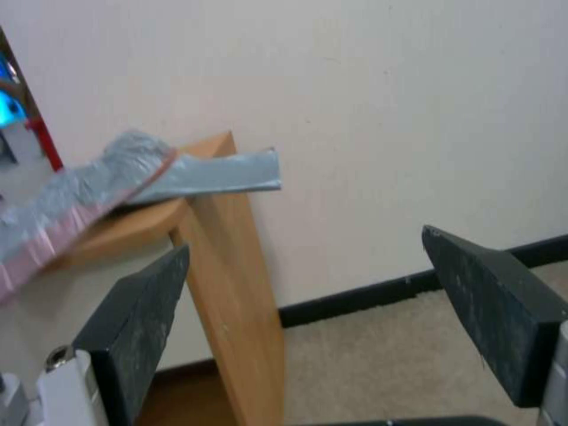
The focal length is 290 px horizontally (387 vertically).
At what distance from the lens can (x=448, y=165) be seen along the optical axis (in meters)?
0.68

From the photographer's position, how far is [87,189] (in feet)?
1.20

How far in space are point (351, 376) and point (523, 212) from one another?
530mm

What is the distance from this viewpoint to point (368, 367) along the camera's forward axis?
0.69m

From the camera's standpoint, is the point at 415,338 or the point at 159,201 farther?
the point at 415,338

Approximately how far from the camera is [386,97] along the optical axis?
0.63 m

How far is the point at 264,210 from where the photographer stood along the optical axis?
0.72 m

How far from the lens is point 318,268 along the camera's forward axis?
78.0 centimetres

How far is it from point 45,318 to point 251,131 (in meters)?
0.44

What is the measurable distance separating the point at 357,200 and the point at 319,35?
0.978 feet

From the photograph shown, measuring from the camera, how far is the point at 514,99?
2.078ft

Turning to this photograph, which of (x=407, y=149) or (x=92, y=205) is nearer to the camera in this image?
(x=92, y=205)

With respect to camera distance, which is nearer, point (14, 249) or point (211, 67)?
point (14, 249)

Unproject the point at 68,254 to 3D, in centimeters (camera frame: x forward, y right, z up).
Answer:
(32.7, -24.8, -3.3)

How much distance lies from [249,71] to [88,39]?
33.6cm

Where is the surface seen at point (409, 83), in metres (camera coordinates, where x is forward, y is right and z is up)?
(0.624, 0.269, 0.215)

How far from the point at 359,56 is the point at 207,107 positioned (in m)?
0.34

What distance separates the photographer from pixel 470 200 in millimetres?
712

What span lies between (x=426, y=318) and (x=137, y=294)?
79.3cm

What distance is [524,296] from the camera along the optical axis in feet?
0.26

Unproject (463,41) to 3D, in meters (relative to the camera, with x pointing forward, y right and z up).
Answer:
(0.597, 0.370, 0.273)

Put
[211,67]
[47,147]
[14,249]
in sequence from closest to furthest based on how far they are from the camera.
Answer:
[14,249] < [211,67] < [47,147]

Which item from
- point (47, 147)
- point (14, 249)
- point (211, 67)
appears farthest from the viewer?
point (47, 147)
